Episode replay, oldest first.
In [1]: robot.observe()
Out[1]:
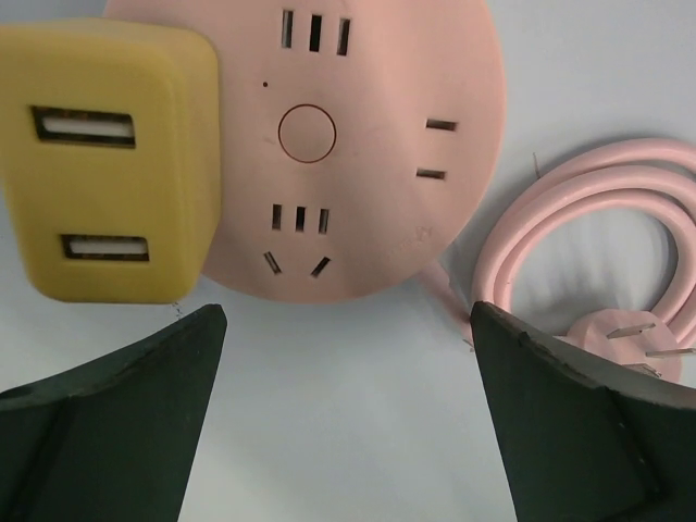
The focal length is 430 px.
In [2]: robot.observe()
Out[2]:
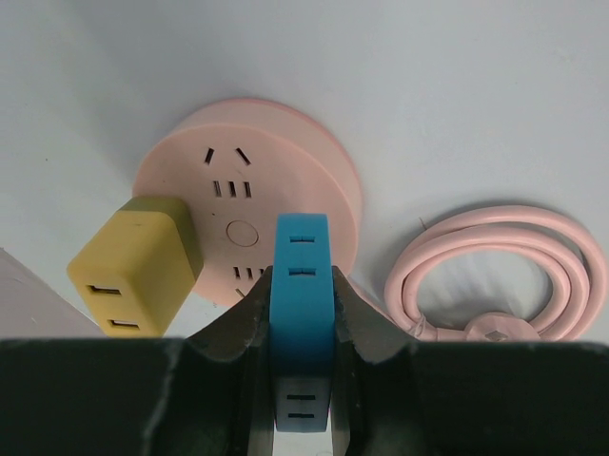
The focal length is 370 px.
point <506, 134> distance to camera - 5.8 inches
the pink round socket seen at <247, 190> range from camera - 6.0 inches
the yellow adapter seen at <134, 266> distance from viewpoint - 5.1 inches
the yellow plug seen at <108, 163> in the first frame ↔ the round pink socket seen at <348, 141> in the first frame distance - 2.4 inches
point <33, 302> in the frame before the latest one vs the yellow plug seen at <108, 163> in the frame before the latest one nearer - The yellow plug seen at <108, 163> in the frame before the latest one
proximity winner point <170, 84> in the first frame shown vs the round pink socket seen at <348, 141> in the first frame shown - Point <170, 84> in the first frame shown
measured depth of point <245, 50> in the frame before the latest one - 4.0 inches
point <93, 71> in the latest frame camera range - 6.3 inches
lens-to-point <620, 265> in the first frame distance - 6.6 inches
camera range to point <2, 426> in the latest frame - 1.2 inches
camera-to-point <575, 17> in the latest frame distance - 4.8 inches
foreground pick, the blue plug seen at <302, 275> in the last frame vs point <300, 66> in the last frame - The blue plug seen at <302, 275> in the last frame
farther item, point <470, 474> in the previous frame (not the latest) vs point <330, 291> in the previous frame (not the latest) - Point <470, 474> in the previous frame (not the latest)
